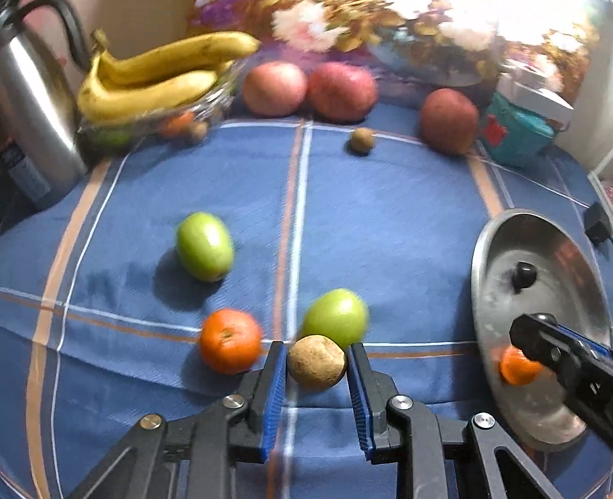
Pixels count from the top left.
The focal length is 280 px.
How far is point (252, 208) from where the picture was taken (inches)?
8.8 inches.
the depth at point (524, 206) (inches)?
10.1 inches.
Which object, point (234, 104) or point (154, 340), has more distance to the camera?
Point (234, 104).
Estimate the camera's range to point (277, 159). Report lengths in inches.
9.9 inches.
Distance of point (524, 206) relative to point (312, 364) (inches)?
12.5 inches.
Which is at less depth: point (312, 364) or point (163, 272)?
Point (312, 364).
